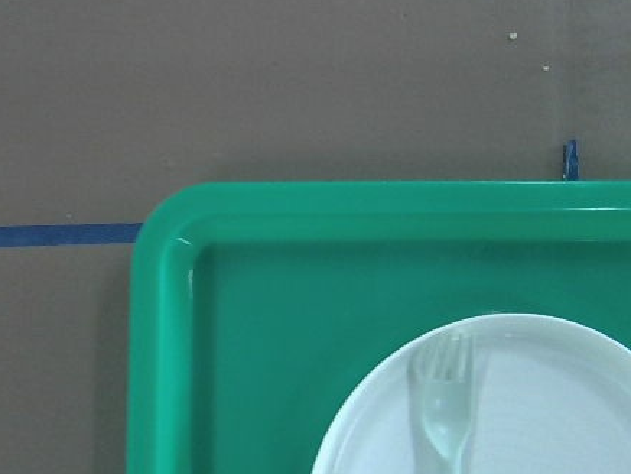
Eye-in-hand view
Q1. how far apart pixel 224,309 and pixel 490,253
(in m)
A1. roughly 0.131 metres

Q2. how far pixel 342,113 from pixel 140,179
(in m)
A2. roughly 0.103 metres

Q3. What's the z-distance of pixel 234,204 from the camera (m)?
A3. roughly 0.287 metres

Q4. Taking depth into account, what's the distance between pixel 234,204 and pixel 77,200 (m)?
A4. roughly 0.084 metres

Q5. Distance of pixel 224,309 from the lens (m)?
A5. roughly 0.315 metres

